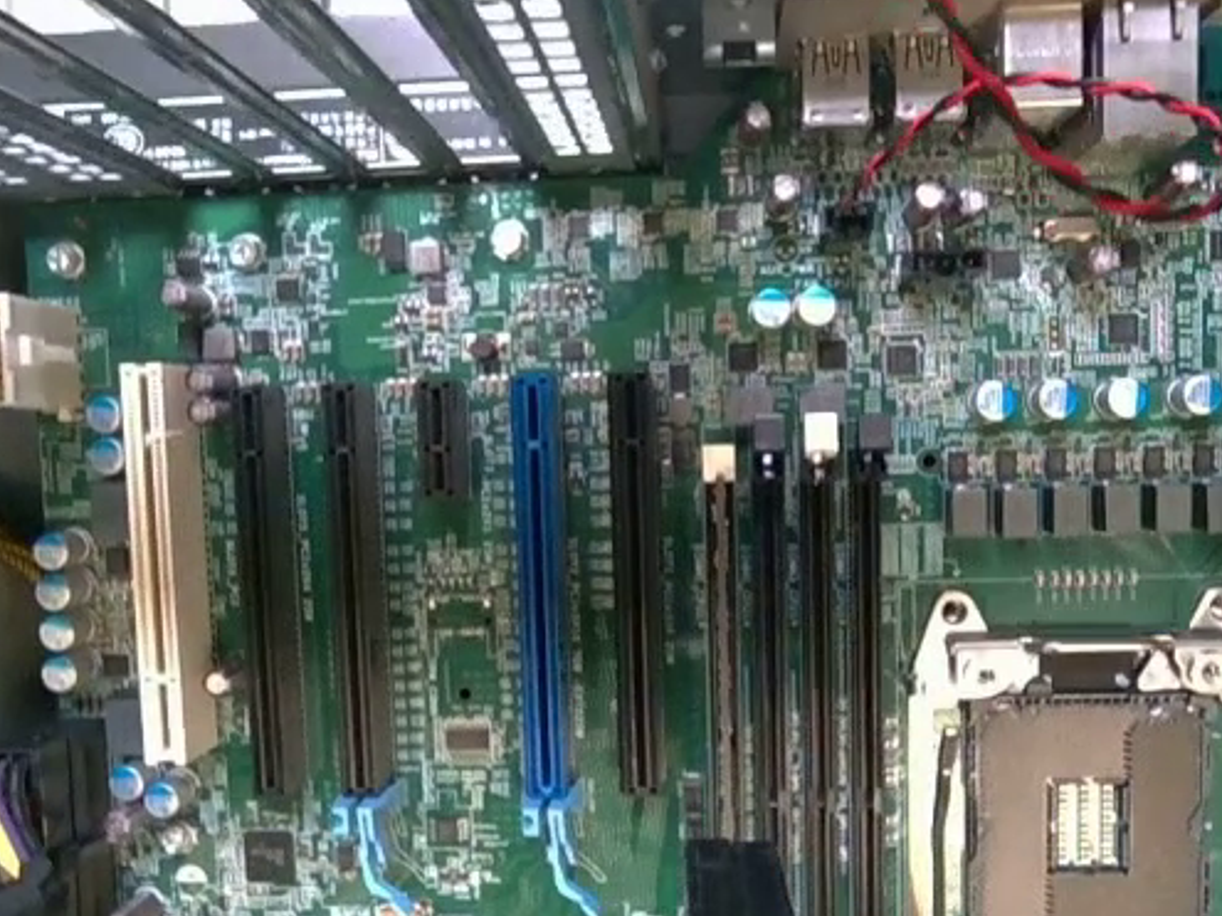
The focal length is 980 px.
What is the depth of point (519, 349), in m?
0.21
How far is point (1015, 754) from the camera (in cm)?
21.0
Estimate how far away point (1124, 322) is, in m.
0.20
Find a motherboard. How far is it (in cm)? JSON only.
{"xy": [576, 527], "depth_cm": 21.4}
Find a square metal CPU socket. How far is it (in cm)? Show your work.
Pixel: (1087, 867)
Opposite edges: (971, 825), (1198, 825)
Size in pixels = 1198 - 971 = 227 px
True size ≈ 4.9 cm
Distance = focal length * true size / size in pixels = 980 * 4.9 / 227 = 21.2 cm
